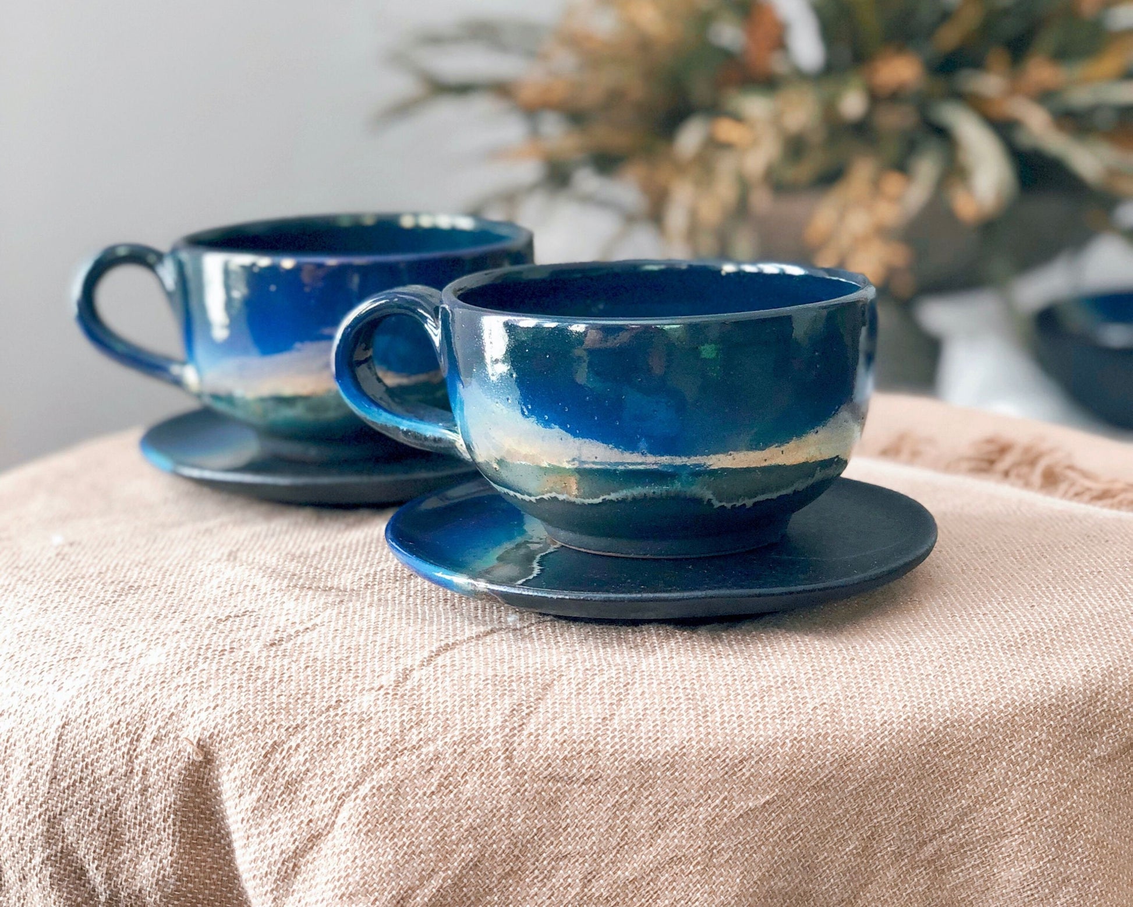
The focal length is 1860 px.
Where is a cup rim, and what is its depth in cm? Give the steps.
Pixel: (659, 265)
Opposite edges: (442, 293), (874, 286)
Size in the image = √((874 − 442)² + (293 − 286)²) = 432 px
Physical size ≈ 12.1 cm
Depth = focal length × physical size ÷ size in the image = 1860 × 12.1 ÷ 432 = 52.1 cm
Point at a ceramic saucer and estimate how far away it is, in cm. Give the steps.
Pixel: (662, 588)
Opposite edges: (399, 556), (929, 551)
Size in the image = √((929 − 399)² + (556 − 551)²) = 530 px
Physical size ≈ 14.0 cm
Depth = focal length × physical size ÷ size in the image = 1860 × 14.0 ÷ 530 = 49.1 cm
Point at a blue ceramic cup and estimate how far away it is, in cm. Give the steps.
Pixel: (638, 392)
Opposite edges: (339, 379), (864, 406)
Size in the image = √((864 − 339)² + (406 − 379)²) = 526 px
Physical size ≈ 13.6 cm
Depth = focal length × physical size ÷ size in the image = 1860 × 13.6 ÷ 526 = 48.1 cm
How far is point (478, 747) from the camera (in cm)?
44.1
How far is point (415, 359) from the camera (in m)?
0.570
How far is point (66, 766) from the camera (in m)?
0.455
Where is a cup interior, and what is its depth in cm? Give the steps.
Pixel: (652, 289)
Opposite edges: (456, 293), (863, 286)
Size in the image = √((863 − 456)² + (293 − 286)²) = 407 px
Physical size ≈ 12.1 cm
Depth = focal length × physical size ÷ size in the image = 1860 × 12.1 ÷ 407 = 55.3 cm
